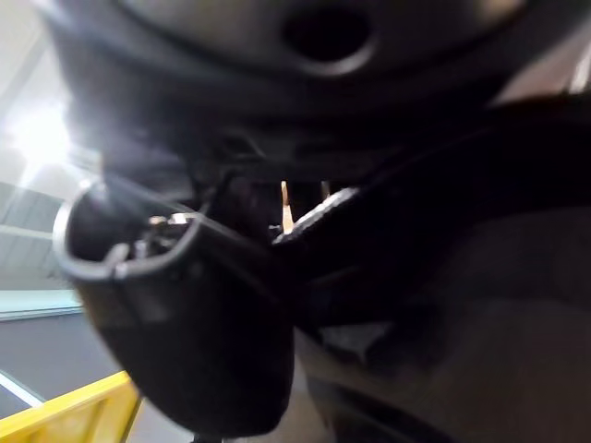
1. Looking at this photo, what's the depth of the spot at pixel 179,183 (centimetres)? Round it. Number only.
7
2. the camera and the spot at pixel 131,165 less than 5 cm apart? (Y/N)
N
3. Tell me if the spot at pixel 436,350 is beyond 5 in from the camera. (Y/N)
N
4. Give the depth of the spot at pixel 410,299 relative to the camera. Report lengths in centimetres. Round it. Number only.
8
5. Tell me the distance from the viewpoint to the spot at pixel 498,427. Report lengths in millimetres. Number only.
68
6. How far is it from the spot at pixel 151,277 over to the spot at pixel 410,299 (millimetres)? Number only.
65
